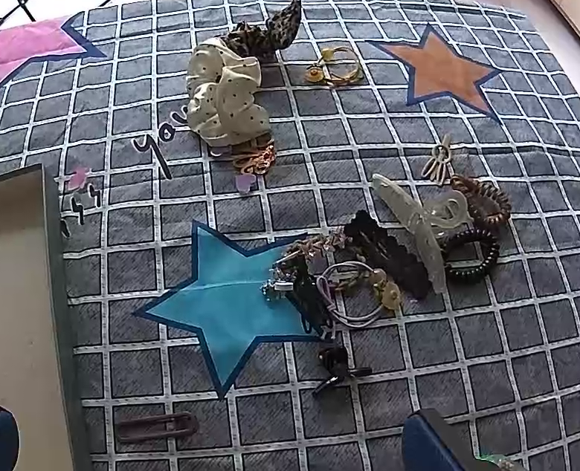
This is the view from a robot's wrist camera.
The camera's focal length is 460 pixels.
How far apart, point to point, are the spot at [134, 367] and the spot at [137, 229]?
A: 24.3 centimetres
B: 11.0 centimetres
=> B
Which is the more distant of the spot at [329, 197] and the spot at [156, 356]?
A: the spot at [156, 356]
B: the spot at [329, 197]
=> B
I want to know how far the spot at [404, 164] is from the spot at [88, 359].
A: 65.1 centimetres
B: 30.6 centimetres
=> B
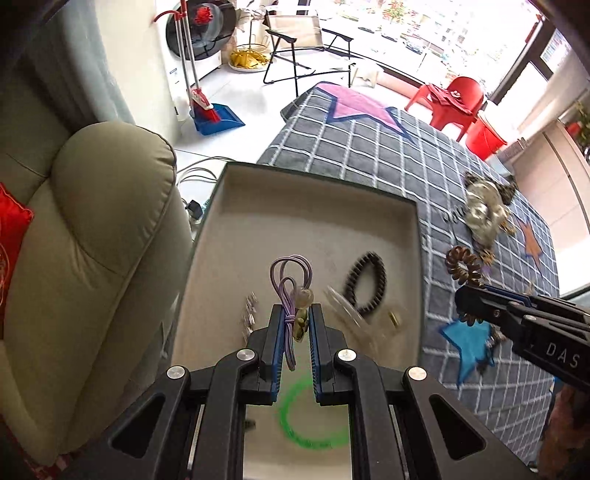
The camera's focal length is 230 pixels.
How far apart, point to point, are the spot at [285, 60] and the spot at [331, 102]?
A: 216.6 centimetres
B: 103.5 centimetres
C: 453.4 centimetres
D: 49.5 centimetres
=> B
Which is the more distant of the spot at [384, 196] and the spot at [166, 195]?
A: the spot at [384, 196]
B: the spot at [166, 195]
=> B
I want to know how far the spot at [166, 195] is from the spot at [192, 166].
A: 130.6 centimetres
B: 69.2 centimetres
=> B
